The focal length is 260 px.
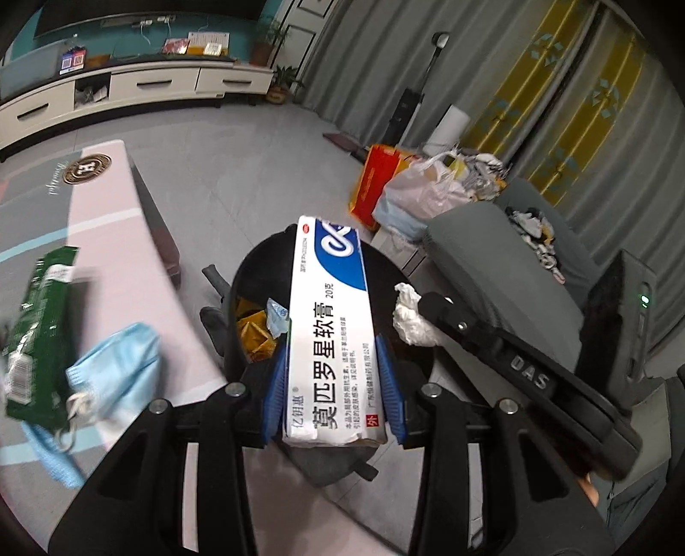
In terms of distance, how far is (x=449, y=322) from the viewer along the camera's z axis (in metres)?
0.15

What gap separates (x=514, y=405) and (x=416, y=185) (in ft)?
2.85

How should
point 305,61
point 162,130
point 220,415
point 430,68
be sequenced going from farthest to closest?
point 305,61
point 430,68
point 162,130
point 220,415

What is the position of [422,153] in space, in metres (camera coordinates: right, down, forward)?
(0.507, -0.685, 1.306)

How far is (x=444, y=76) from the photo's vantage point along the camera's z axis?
4.268ft

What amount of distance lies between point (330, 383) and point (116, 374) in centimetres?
11.9

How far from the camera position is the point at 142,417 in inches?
2.18

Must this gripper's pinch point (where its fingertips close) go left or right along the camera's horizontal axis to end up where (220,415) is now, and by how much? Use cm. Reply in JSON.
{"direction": "left", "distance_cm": 3.1}

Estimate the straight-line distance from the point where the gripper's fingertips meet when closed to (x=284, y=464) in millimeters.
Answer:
107

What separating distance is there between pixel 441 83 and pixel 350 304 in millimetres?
1957

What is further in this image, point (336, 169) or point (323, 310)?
point (336, 169)

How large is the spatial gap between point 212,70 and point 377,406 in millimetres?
1958

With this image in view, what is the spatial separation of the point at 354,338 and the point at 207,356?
0.415 feet

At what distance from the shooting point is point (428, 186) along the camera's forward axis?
0.79 m

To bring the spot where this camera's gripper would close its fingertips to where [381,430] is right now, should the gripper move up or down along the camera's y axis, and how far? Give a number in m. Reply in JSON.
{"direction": "down", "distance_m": 0.028}

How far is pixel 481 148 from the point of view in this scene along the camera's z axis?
4.488ft

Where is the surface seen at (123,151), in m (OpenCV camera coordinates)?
(-0.319, -0.191, 0.273)

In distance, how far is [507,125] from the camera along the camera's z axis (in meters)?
1.18

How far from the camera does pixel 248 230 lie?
0.87 m

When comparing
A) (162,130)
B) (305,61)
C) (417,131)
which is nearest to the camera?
(162,130)

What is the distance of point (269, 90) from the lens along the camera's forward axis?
1784 mm

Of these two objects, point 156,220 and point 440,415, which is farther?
point 156,220

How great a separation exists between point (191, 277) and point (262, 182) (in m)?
0.59

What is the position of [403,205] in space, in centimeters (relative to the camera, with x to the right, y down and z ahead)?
(25.2, -24.9, 88.9)

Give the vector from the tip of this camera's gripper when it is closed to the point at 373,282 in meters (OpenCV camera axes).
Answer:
(0.056, -0.026, 0.217)

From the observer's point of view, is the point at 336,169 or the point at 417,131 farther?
the point at 417,131

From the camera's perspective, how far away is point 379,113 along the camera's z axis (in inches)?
69.67
